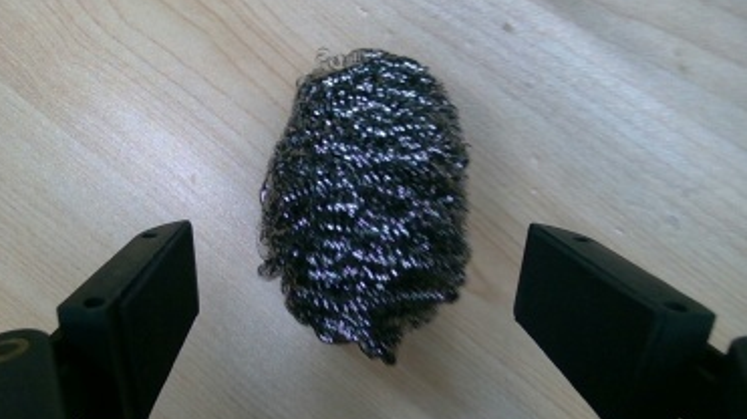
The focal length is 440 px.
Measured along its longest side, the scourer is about 6.8 cm.
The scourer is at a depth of 8.7 cm.
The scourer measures 4.5 cm across.
